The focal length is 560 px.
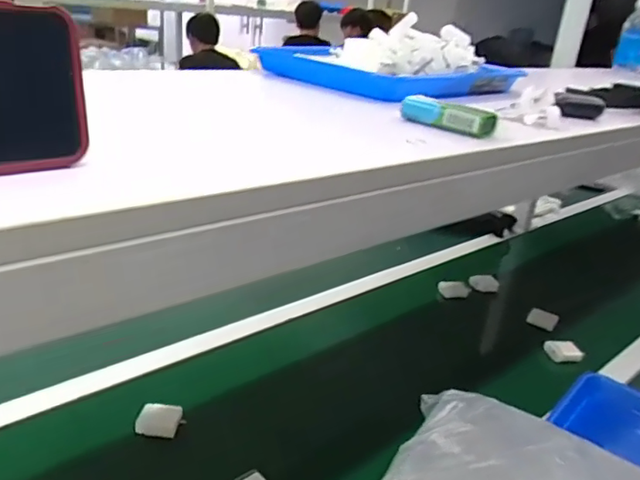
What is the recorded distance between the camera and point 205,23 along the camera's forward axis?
2744 mm

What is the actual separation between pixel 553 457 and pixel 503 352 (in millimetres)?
636

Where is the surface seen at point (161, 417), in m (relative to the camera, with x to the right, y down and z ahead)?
(-0.197, 0.220, 0.689)

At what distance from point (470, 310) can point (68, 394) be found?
727 mm

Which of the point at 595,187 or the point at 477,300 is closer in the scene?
the point at 477,300

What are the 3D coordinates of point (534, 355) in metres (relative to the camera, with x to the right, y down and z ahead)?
(0.385, 0.207, 0.998)

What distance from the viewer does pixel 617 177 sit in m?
1.684

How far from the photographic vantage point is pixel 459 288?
108.0 centimetres

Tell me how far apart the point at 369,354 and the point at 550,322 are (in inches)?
14.86

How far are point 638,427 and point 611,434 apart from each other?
52 mm

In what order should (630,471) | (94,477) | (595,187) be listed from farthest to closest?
(595,187), (94,477), (630,471)

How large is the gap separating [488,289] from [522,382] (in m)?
0.186

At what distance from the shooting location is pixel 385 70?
0.665m

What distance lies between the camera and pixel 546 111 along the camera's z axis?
1.869ft

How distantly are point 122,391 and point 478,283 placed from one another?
0.695 m

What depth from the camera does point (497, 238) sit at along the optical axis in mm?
1352

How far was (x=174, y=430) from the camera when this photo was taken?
27.08 inches

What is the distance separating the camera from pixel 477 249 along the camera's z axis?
4.450ft

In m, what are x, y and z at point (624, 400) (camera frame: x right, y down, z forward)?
(0.441, 0.233, 0.807)

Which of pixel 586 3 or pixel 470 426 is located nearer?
pixel 470 426

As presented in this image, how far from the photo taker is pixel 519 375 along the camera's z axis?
1026mm

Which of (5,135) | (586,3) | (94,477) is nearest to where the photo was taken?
(5,135)

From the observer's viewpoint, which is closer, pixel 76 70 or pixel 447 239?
pixel 76 70
